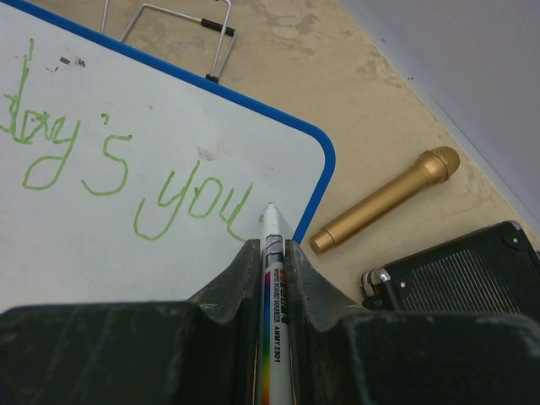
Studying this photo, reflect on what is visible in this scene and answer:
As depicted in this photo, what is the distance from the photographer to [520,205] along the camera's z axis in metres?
0.484

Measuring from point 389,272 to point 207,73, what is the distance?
0.368 metres

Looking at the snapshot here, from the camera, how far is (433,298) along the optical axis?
357 millimetres

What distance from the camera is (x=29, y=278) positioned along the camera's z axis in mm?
212

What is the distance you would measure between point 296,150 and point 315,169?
0.58 inches

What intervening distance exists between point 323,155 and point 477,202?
0.388 m

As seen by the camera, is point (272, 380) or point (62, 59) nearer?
point (272, 380)

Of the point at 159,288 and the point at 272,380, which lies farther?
the point at 159,288

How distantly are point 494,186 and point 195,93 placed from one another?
477 mm

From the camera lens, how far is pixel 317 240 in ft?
1.324

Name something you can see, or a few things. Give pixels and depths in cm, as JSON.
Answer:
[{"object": "black case", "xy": [472, 270], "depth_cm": 37.2}, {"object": "gold tube", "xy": [384, 203], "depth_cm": 41.8}, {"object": "marker", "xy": [270, 223], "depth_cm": 16.5}]

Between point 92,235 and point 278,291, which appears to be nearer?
point 278,291

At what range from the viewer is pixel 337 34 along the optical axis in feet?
1.749

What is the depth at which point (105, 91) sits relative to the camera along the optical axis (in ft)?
0.623

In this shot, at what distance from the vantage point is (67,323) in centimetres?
3.2

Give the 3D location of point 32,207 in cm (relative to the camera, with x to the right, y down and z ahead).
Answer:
(-15.5, 0.0, 20.8)

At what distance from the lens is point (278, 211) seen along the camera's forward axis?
191 mm

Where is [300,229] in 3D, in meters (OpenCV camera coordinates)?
(0.014, 0.012, 0.189)
